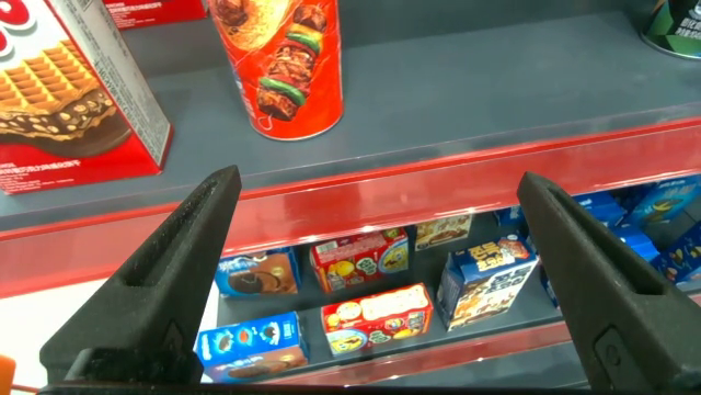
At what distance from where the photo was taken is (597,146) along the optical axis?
0.216m

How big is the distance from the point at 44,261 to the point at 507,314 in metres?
0.549

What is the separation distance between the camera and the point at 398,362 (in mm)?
525

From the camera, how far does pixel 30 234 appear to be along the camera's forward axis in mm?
202

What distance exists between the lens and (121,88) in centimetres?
19.2

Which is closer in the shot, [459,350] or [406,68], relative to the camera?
[406,68]

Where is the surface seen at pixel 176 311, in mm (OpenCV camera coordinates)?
(-40, 25, 83)

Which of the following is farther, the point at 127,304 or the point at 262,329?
the point at 262,329

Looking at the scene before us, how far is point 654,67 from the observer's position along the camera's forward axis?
267 millimetres

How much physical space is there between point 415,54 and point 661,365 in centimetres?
27.1

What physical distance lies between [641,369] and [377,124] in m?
0.195

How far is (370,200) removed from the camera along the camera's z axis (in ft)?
0.705

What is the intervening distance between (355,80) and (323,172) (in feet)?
0.301

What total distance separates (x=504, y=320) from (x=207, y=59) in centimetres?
51.5

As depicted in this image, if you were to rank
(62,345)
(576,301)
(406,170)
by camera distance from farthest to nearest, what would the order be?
(406,170) > (576,301) > (62,345)

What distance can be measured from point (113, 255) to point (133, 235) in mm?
18

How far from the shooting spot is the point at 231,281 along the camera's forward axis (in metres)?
0.565

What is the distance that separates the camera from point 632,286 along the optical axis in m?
0.081

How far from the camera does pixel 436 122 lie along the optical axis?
0.789ft

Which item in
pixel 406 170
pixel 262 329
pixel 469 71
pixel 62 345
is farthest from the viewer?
pixel 262 329

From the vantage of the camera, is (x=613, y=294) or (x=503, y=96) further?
(x=503, y=96)

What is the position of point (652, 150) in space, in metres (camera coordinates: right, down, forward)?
(0.190, -0.032, 0.222)

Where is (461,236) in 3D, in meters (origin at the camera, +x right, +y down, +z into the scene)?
(0.192, 0.059, 0.612)
